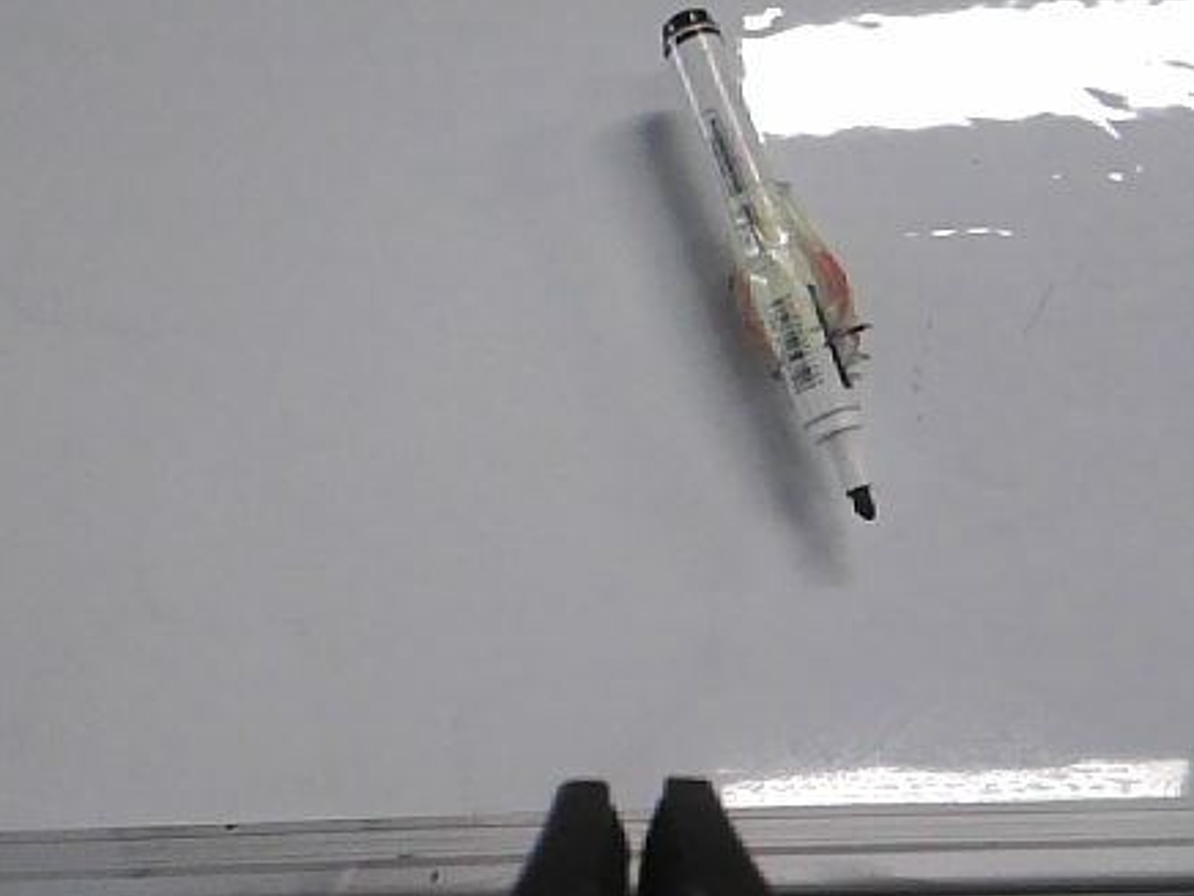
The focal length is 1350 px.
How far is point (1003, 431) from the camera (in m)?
0.340
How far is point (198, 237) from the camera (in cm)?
35.2
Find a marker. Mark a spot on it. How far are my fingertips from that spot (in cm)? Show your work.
Where the fingertips would meet: at (629, 876), depth ≈ 11.6 cm
Marker: at (792, 289), depth ≈ 32.3 cm
Ahead = object depth − fingertip depth = 32.3 − 11.6 = 20.7 cm
Right of the fingertips ≈ 3.8 cm
Down from the fingertips ≈ -8.2 cm
Distance = √(ahead² + right² + down²) = √(20.7² + 3.8² + (-8.2)²) = 22.6 cm
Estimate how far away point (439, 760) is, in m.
0.315
